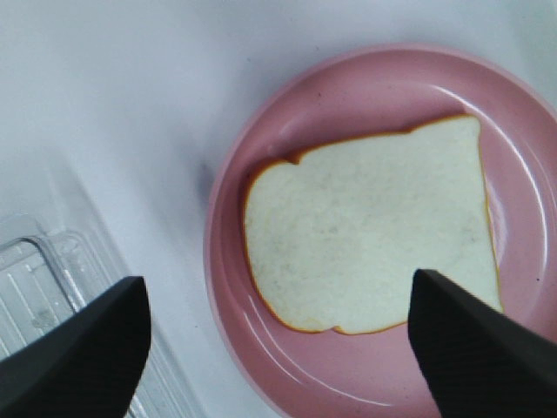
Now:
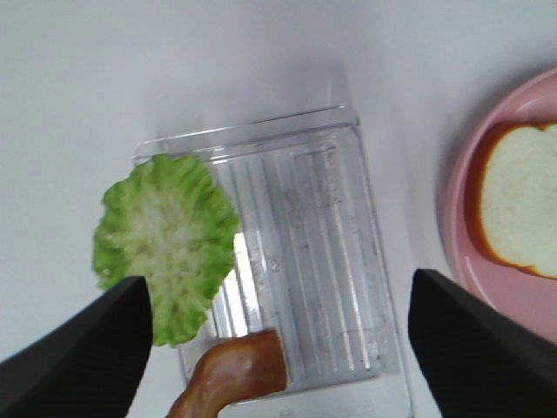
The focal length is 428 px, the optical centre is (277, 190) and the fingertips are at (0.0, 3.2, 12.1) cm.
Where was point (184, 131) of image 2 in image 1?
out of view
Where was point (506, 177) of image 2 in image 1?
[270, 230]
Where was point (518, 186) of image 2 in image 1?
[288, 238]
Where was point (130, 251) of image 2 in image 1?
out of view
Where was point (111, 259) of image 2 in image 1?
out of view
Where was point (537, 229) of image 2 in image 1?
[326, 282]
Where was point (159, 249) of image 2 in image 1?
out of view
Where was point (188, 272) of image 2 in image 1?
out of view
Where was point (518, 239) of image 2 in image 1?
[308, 300]
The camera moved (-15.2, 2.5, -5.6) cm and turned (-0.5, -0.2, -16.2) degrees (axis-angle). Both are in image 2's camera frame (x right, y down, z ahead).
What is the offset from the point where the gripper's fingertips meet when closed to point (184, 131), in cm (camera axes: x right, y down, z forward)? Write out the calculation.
Same point in image 1: out of view, so can't triangulate
Depth ≈ 29.3 cm
Right of the camera = (x - centre x) · depth / focal length = (184 - 277) · 29.3 / 428 = -6.4 cm
Down from the camera = (y - centre y) · depth / focal length = (131 - 190) · 29.3 / 428 = -4.0 cm
From the fingertips = (right, down, depth) - fingertips = (-6.4, -4.0, 29.3) - (0.0, 3.2, 12.1) = (-6.4, -7.2, 17.2) cm
Is that point where the fingertips would close? no
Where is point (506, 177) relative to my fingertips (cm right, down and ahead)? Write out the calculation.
Same point in image 1: (270, 230)
Lens distortion: small
Without the rotation = (270, 230) rotated by (0.5, 0.2, 16.2) degrees = (261, 223)
Parallax in x = 261 - 506 = -245 px
Pixels from centre = 261 - 277 = -16 px
Depth = (focal length · move right - pixels from centre · move ahead) / parallax = (428 · (-15.2) - (-16) · (-5.6)) / (-245) = (-6505.6 - 89.6) / (-245) = -6595.2 / (-245) = 26.9 cm
Right of the camera ≈ 14.2 cm
Down from the camera ≈ -0.8 cm
From the fingertips = (right, down, depth) - fingertips = (14.2, -0.8, 26.9) - (0.0, 3.2, 12.1) = (14.2, -4.0, 14.8) cm
Is that point where the fingertips would close? no
